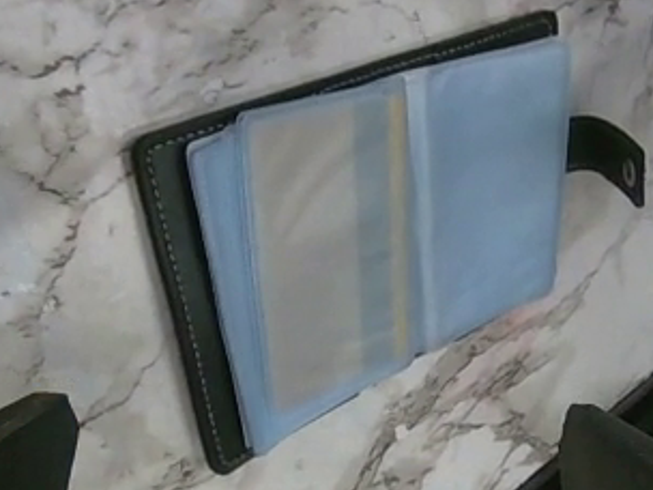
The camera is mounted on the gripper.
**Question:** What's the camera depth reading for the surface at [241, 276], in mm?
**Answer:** 229 mm.

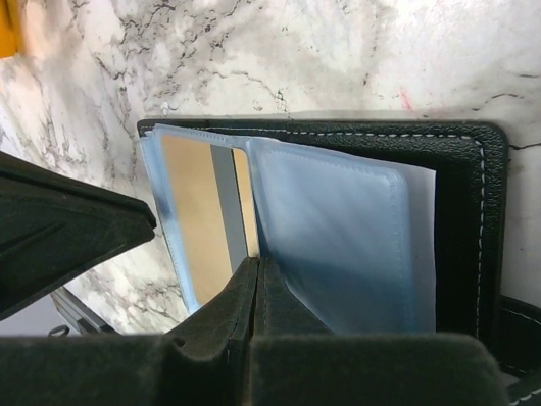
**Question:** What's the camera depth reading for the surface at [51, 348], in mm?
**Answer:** 34 mm.

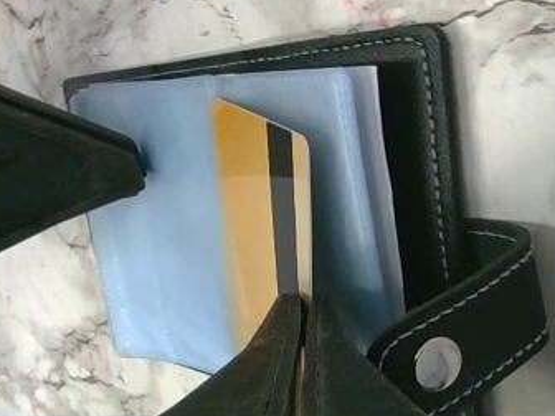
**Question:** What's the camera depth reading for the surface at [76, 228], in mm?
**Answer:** 277 mm.

